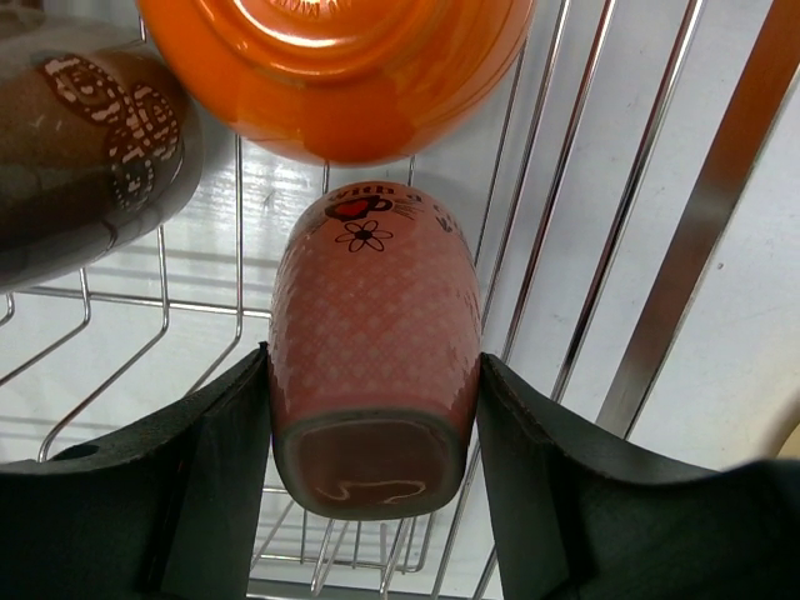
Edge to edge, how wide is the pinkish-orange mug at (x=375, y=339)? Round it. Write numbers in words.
Five centimetres.
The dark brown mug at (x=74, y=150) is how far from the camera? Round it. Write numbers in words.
Eleven centimetres.
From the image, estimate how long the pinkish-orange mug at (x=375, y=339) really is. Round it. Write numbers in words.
Ten centimetres.
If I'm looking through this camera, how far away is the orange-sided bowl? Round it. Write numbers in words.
Eleven centimetres.
